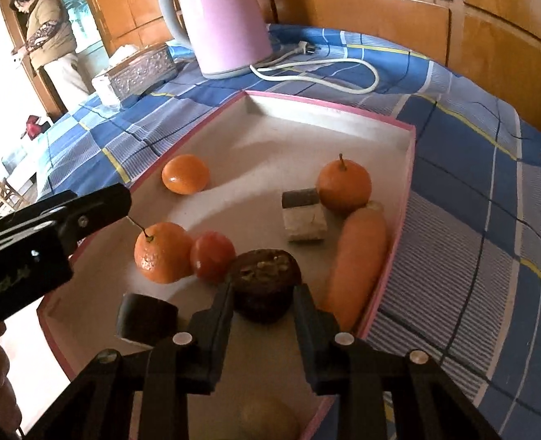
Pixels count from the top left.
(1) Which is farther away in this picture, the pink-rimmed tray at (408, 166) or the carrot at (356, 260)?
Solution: pink-rimmed tray
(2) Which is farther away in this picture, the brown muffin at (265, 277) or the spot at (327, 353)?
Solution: brown muffin at (265, 277)
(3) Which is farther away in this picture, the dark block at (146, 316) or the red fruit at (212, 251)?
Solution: red fruit
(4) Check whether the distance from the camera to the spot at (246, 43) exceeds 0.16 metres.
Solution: yes
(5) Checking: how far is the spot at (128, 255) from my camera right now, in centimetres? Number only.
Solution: 17.1
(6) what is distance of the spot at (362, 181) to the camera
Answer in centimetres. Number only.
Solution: 15.2
